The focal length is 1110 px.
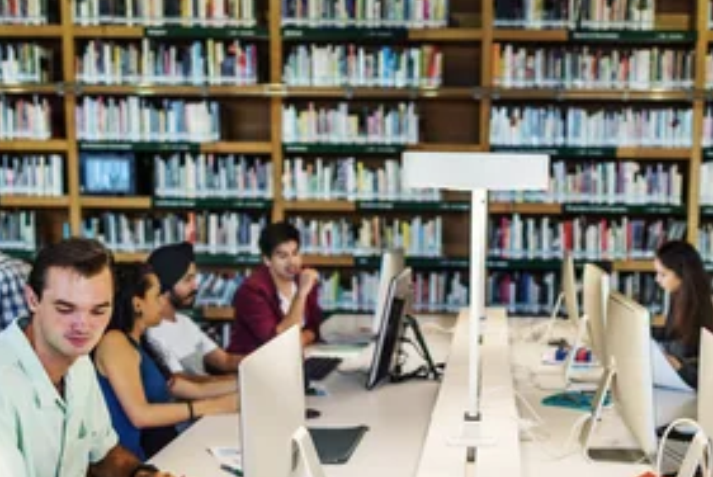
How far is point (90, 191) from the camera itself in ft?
22.6

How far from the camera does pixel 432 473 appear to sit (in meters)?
2.38

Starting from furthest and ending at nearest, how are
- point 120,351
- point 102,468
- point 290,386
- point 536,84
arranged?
point 536,84
point 120,351
point 102,468
point 290,386

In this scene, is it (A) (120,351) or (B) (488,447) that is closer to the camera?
(B) (488,447)

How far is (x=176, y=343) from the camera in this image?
15.2 ft

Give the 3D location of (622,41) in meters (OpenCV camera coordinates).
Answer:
(1.54, -1.13, 6.44)

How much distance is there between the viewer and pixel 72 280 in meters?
2.54

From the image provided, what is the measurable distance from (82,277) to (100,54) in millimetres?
4523

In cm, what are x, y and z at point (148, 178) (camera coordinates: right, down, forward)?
(-127, -35, 701)

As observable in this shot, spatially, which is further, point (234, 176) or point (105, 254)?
point (234, 176)

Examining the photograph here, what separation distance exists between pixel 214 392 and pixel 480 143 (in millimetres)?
3224

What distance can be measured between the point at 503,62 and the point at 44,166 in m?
2.83

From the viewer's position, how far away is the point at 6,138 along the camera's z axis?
6.95 meters

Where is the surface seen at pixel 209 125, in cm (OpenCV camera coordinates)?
(-87, -66, 683)

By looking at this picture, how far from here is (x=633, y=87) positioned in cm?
646

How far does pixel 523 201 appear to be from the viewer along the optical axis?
657cm

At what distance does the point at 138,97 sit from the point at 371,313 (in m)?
1.90

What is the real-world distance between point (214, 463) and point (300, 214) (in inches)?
156

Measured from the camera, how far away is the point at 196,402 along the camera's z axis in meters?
3.55

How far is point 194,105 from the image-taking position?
684 cm

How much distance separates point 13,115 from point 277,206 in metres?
1.69

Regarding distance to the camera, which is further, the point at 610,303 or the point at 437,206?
the point at 437,206

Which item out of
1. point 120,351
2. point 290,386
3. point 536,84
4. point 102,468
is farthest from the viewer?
point 536,84
